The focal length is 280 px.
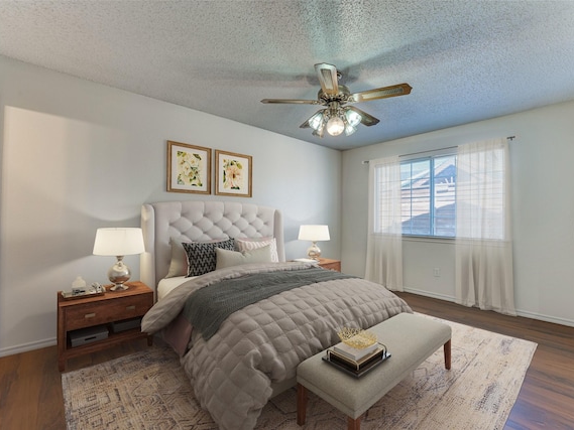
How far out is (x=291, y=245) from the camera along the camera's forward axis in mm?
4531

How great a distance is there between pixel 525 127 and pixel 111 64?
4532 millimetres

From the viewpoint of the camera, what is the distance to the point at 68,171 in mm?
2598

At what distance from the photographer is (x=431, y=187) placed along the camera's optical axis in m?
4.20

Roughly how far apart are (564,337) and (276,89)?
3.83 meters

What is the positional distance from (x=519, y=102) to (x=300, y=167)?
9.43 ft

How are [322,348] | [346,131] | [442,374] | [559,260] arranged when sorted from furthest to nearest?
[559,260] > [346,131] > [442,374] > [322,348]

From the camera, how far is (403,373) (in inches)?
63.3

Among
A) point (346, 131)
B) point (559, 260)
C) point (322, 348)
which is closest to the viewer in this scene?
point (322, 348)

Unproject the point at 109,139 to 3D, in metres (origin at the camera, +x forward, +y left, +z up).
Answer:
(2.82, 1.81, 0.77)

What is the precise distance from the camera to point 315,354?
1.68m

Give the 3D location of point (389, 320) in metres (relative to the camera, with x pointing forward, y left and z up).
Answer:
(2.10, -0.78, -0.81)

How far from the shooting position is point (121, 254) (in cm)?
236

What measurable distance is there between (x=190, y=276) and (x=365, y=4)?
264 cm

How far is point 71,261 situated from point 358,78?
320 cm

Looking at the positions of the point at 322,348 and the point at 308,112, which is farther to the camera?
the point at 308,112

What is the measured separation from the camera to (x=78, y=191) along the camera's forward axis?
2648 millimetres

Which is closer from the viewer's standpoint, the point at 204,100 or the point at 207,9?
the point at 207,9

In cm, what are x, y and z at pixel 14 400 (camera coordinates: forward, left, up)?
(179, 176, -120)

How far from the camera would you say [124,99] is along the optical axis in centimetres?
292

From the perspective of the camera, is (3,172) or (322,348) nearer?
(322,348)

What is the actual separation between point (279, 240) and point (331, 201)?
1.60 metres

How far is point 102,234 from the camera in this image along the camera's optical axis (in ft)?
7.81
